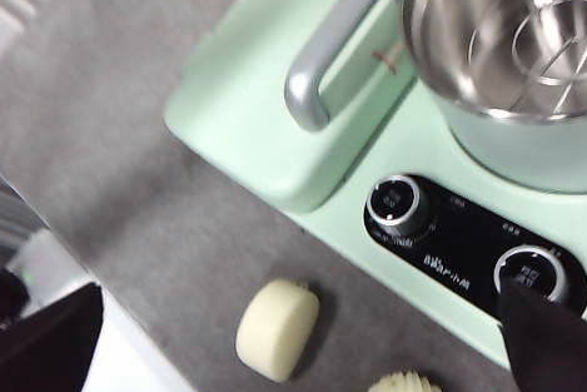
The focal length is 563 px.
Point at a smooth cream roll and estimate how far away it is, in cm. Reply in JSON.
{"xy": [277, 329], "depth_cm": 36.8}
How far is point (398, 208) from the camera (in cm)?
32.6
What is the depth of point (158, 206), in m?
0.527
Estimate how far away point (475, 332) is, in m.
0.298
